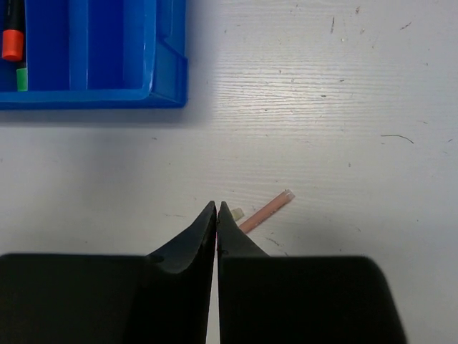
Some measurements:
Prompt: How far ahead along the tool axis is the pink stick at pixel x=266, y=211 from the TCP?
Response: About 0.081 meters, forward only.

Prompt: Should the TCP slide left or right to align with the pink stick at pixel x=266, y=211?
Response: Right.

